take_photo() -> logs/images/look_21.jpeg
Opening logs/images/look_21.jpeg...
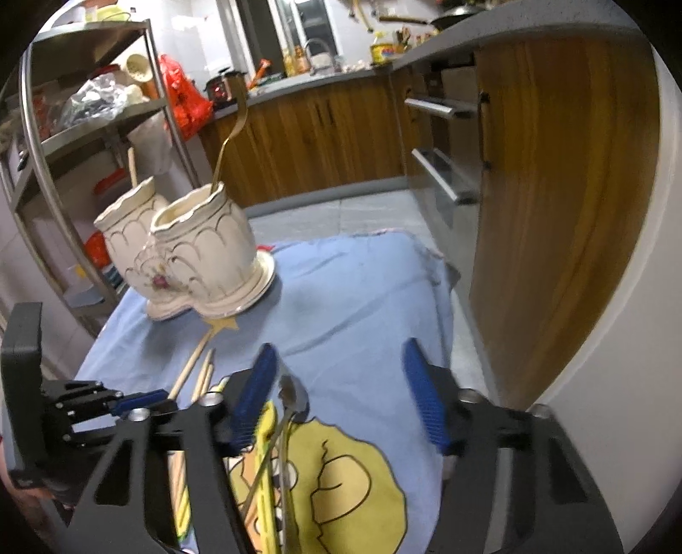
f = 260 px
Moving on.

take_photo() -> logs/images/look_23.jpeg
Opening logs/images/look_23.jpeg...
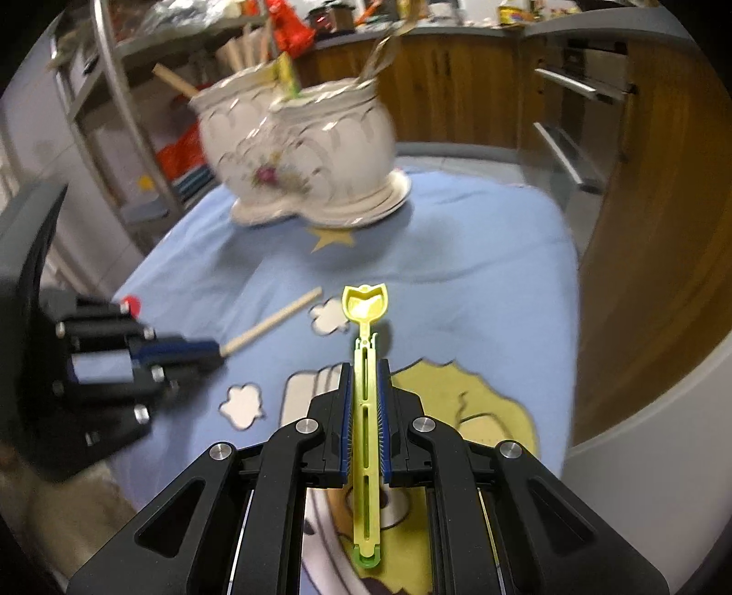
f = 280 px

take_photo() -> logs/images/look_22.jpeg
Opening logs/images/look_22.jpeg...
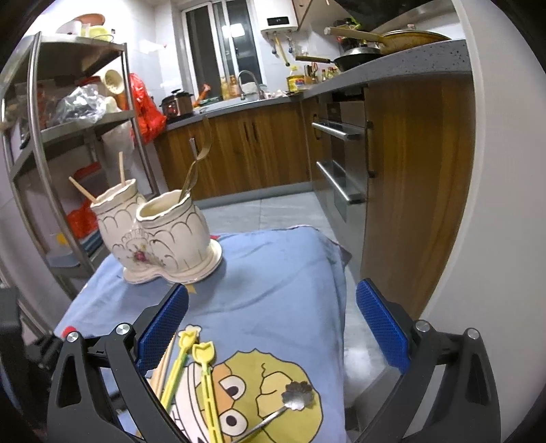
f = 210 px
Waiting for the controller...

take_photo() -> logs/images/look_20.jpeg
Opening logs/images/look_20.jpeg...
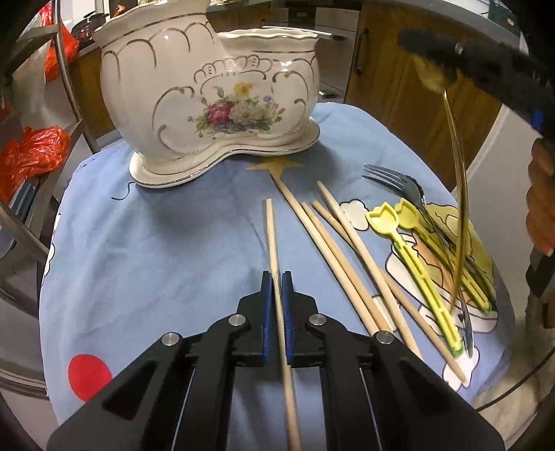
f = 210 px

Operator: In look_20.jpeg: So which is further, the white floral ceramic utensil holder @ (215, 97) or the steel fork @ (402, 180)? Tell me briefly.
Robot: It would be the steel fork.
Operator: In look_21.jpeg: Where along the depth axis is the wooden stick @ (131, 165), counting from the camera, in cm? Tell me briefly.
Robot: It's roughly 21.3 cm from the lens.
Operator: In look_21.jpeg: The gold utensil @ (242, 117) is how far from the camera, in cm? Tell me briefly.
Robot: 18.4 cm.
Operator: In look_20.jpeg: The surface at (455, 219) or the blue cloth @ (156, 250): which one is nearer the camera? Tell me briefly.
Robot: The blue cloth @ (156, 250) is closer.
